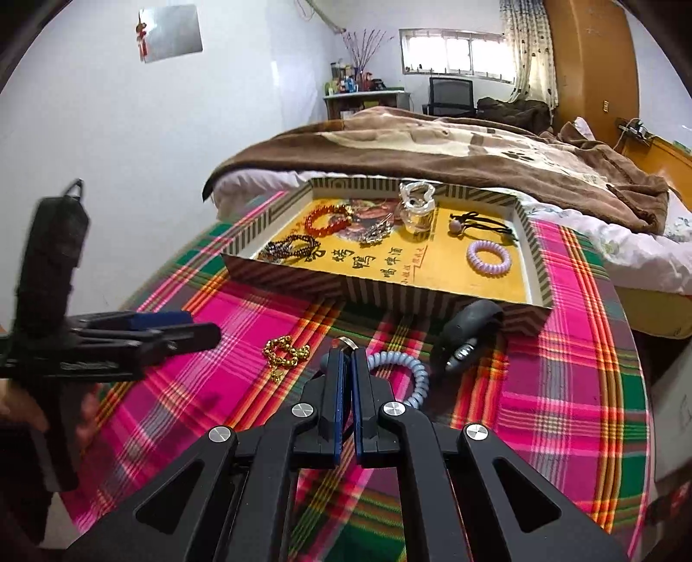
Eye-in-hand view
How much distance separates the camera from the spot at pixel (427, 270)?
about 25.3 centimetres
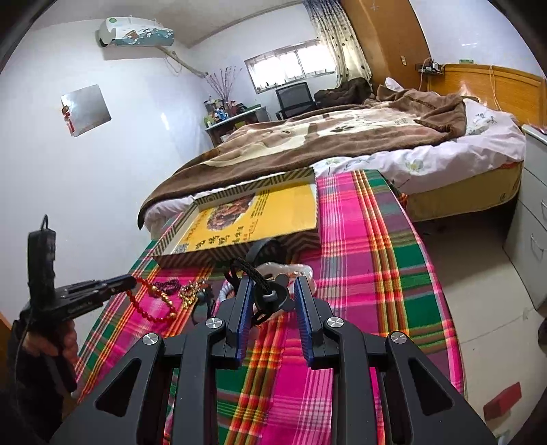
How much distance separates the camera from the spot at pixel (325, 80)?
about 214.4 centimetres
